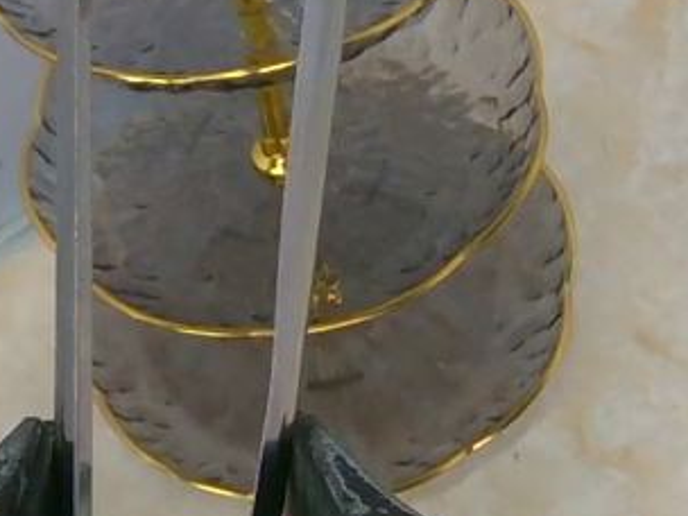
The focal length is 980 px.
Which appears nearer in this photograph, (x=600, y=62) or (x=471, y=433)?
(x=471, y=433)

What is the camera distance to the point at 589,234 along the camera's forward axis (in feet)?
1.644

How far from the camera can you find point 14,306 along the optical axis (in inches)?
19.52

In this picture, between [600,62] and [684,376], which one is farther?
[600,62]

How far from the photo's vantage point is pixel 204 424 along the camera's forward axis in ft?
1.442

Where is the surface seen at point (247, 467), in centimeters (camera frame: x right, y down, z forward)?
(-4.2, 9.1, 42.1)

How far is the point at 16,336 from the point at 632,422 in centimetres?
29.7

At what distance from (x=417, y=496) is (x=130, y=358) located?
148 millimetres

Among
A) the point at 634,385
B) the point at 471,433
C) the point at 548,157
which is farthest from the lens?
the point at 548,157

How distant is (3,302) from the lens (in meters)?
0.497

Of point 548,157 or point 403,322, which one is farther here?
point 548,157

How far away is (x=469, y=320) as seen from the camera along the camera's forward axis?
0.462 m

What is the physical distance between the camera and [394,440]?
43.5 cm

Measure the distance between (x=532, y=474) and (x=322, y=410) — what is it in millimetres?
95

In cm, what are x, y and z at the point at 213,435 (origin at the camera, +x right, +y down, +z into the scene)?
(-5.9, 8.0, 43.5)

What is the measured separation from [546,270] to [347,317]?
151 millimetres

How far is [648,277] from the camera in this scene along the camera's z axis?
48.6 cm

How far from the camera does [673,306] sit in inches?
18.78

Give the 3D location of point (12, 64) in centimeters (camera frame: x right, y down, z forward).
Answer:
(-17.9, -10.4, 51.3)

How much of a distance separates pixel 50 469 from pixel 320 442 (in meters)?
0.036

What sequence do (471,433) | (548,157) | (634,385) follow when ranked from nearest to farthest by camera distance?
(471,433) → (634,385) → (548,157)

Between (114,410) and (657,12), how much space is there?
372mm

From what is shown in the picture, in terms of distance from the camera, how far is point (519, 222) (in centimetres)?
47.3
